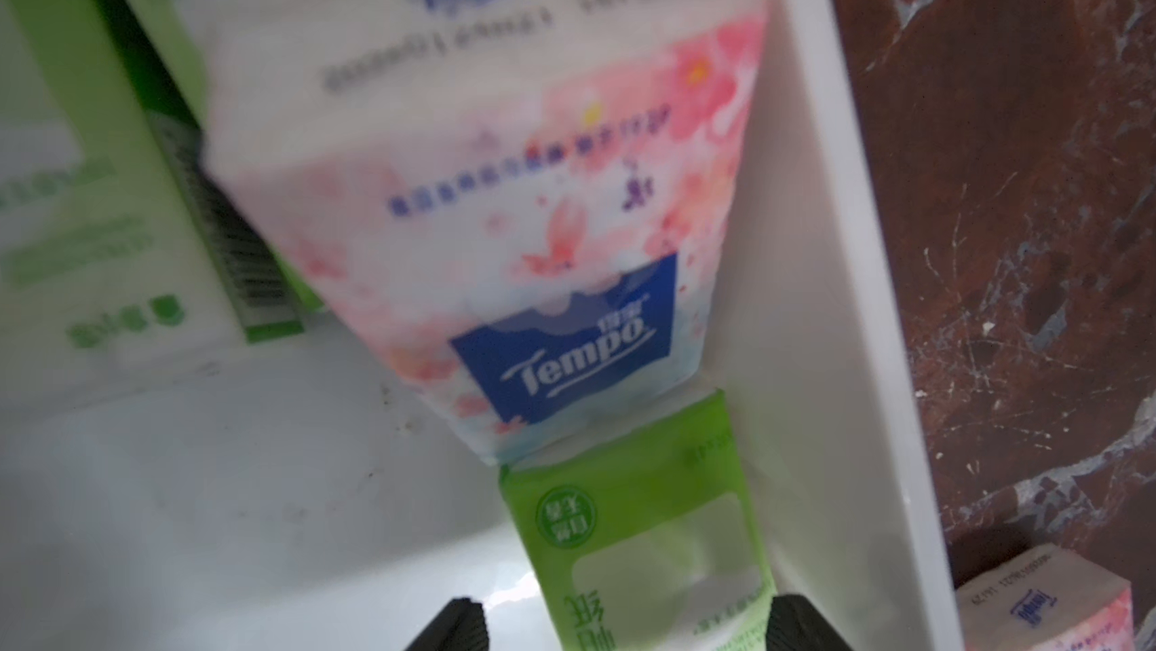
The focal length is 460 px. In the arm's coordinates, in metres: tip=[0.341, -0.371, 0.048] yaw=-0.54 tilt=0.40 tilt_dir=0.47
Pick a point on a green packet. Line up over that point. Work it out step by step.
Green packet: pixel (636, 521)
Spot straight below the gripper: (625, 614)
Error right in the image ~ 0.003 m
Error up in the image ~ 0.019 m
Image right, in the arm's axes = (cos(yaw), sin(yaw)) = (cos(-0.54), sin(-0.54)) = (0.858, -0.514)
Image up, in the arm's axes = (-sin(yaw), cos(yaw)) = (0.514, 0.858)
Move = error right * image right + error up * image up = 0.003 * (0.858, -0.514) + 0.019 * (0.514, 0.858) = (0.012, 0.015) m
Goal = tip + move = (0.341, -0.371) + (0.012, 0.015) = (0.353, -0.356) m
Length of the move = sqrt(0.012**2 + 0.015**2) = 0.019 m
Lined up already (within 0.02 m)? 0.019 < 0.02, so yes
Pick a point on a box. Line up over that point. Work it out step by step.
Box: pixel (1043, 611)
Spot straight below the gripper: (625, 614)
Error right in the image ~ 0.134 m
Error up in the image ~ -0.029 m
Image right, in the arm's axes = (cos(yaw), sin(yaw)) = (cos(-0.54), sin(-0.54)) = (0.858, -0.514)
Image up, in the arm's axes = (-sin(yaw), cos(yaw)) = (0.514, 0.858)
Move = error right * image right + error up * image up = 0.134 * (0.858, -0.514) + (-0.029) * (0.514, 0.858) = (0.100, -0.094) m
Goal = tip + move = (0.341, -0.371) + (0.100, -0.094) = (0.441, -0.465) m
Length of the move = sqrt(0.100**2 + (-0.094)**2) = 0.137 m
Lined up already (within 0.02 m)? 0.137 >= 0.02, so no
